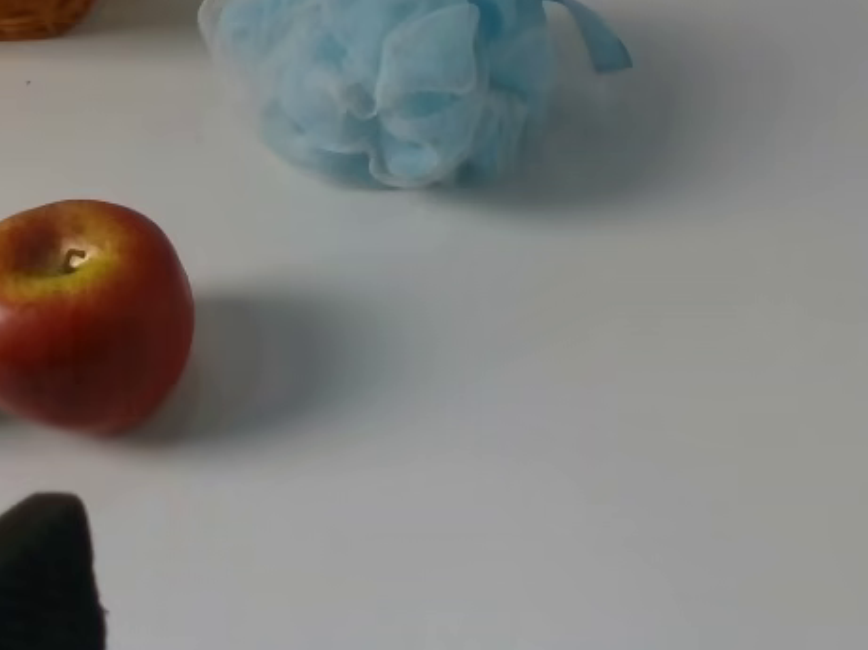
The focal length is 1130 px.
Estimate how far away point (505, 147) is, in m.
0.485
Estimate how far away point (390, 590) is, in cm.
37.7
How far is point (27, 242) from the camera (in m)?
0.387
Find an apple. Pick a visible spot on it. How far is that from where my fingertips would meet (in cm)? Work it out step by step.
Where the fingertips would meet: at (537, 532), depth ≈ 12.0 cm
Apple: at (72, 294), depth ≈ 37.0 cm
Ahead = object depth - fingertip depth = 37.0 - 12.0 = 25.0 cm
Right of the fingertips ≈ -14.1 cm
Down from the fingertips ≈ -1.3 cm
Total distance = √(ahead² + right² + down²) = √(25.0² + (-14.1)² + (-1.3)²) = 28.7 cm
